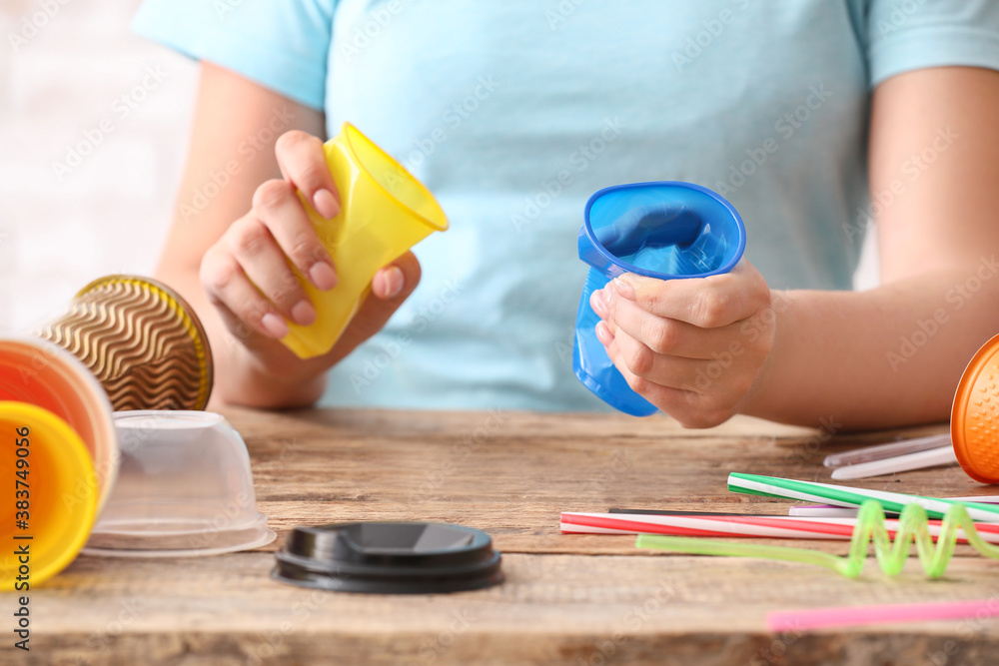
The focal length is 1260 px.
- The crushed blue plastic cup at (650, 253) is how far from the camera? In centimeters, please.
- 56.7cm
- The plastic drinking straw at (898, 463) from the brown striped cup at (137, 343), distance? In centimeters, please.
- 36.3cm
- Guess how far the crushed yellow plastic cup at (361, 233) is from the lens. In centimeters, please.
- 57.9cm
- Which is closer: the brown striped cup at (137, 343), the clear plastic lid at (179, 489)?
- The clear plastic lid
- I'm wondering how far the clear plastic lid at (179, 489) is from the crushed blue plastic cup at (650, 253). In centimeters, please.
- 23.5cm
- Depth estimate for the point at (643, 315), please. In centimeters, please.
- 53.5cm
